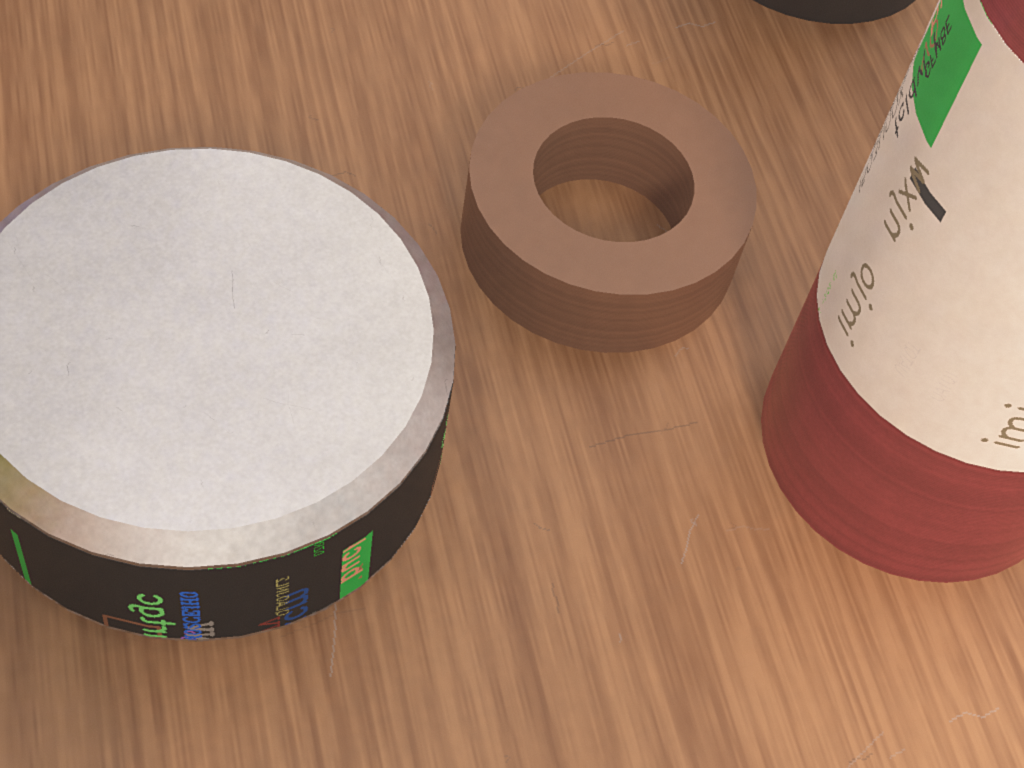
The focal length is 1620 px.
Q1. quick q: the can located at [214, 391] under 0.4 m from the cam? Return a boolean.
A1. True

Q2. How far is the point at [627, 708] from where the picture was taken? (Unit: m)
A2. 0.28

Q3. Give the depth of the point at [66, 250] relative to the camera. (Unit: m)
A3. 0.27

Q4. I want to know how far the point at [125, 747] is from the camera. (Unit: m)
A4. 0.26

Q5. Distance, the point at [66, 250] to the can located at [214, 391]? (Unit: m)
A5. 0.04

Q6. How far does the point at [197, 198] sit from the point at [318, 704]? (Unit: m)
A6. 0.09

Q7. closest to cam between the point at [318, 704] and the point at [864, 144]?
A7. point at [318, 704]

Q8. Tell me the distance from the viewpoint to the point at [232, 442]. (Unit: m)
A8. 0.26

